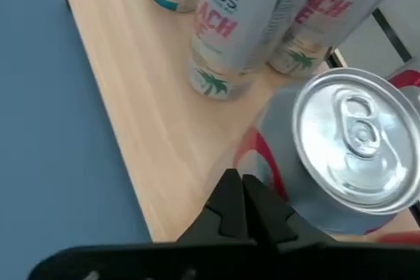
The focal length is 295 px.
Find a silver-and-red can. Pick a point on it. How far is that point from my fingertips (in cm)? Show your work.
Where the fingertips would meet: pixel (244, 187), depth: about 10.9 cm
Silver-and-red can: pixel (348, 155), depth: about 10.1 cm
Ahead = object depth - fingertip depth = 10.1 - 10.9 = -0.8 cm
Right of the fingertips: about 3.5 cm
Down from the fingertips: about -1.2 cm
Distance = sqrt(ahead^2 + right^2 + down^2) = sqrt((-0.8)^2 + 3.5^2 + (-1.2)^2) = 3.8 cm
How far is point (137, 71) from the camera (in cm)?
22.4
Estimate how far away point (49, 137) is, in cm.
24.1
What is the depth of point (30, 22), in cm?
27.0
